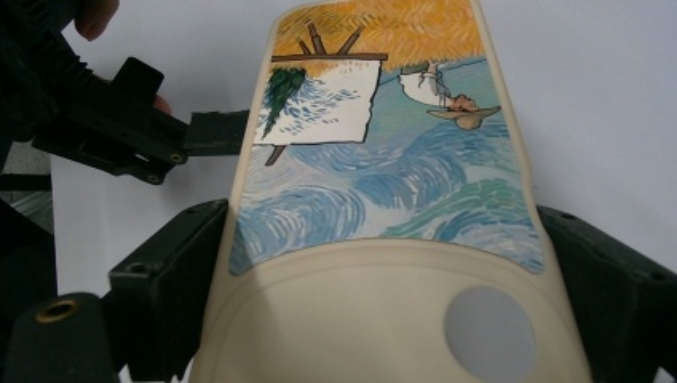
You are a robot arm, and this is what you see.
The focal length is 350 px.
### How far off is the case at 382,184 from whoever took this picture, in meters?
Roughly 0.081 meters.

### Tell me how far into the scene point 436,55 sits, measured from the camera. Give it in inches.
It's roughly 3.9 inches from the lens.

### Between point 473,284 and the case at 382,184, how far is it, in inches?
Close to 1.1 inches.

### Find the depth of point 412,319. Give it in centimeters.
That's 6.7 centimeters.

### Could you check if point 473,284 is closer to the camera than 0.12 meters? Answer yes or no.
yes

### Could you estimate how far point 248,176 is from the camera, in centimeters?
8.8 centimeters, roughly.

